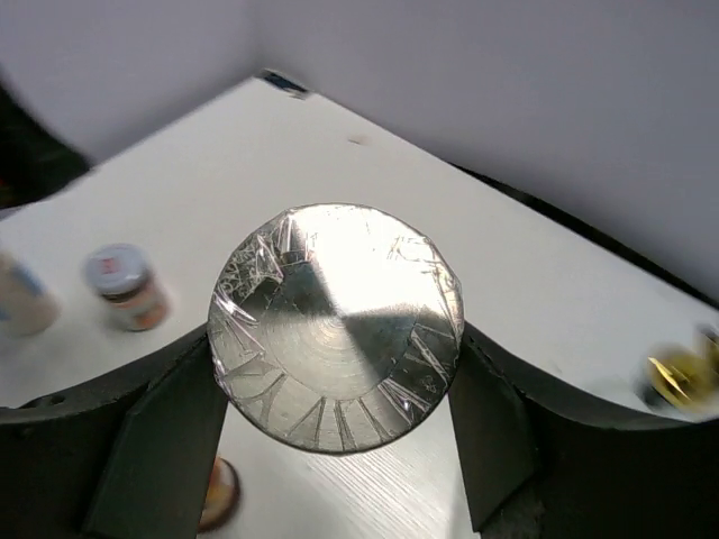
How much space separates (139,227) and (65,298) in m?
0.134

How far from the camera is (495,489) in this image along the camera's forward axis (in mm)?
93

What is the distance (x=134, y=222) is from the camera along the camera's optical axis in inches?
24.68

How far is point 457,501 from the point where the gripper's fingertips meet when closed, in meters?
0.369

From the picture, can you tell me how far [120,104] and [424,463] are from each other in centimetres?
68.1

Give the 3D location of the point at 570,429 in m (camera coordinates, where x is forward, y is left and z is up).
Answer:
(0.060, -0.029, -0.021)

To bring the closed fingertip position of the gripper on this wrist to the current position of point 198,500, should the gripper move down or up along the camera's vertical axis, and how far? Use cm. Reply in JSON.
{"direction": "down", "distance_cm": 4.2}

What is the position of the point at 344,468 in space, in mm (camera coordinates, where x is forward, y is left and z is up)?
(450, 16, -198)

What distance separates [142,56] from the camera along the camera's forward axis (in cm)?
67.1

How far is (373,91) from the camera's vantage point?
76.1 cm

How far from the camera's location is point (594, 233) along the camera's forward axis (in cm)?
67.0

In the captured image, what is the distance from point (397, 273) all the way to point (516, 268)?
51.9 cm

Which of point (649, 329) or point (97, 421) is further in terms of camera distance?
point (649, 329)

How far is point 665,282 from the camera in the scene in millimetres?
607

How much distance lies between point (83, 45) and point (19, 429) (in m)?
0.727

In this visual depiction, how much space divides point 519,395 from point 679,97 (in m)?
0.566

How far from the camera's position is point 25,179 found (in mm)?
300

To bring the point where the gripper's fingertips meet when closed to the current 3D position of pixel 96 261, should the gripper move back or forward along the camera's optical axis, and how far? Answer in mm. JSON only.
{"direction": "forward", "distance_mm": 322}

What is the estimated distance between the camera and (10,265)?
450 millimetres

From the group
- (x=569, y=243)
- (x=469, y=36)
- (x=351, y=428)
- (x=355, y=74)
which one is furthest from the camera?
(x=355, y=74)

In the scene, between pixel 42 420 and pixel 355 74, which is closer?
pixel 42 420

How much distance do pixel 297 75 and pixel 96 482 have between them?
891mm

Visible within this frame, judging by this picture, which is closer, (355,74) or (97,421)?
(97,421)

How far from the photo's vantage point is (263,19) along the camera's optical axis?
2.649ft

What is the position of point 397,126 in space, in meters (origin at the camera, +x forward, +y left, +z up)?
(0.780, -0.066, 0.266)

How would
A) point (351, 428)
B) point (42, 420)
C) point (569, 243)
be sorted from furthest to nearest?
point (569, 243) > point (351, 428) > point (42, 420)

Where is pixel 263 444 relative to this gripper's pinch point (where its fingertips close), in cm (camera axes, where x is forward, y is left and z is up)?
(31.1, 9.5, -16.0)
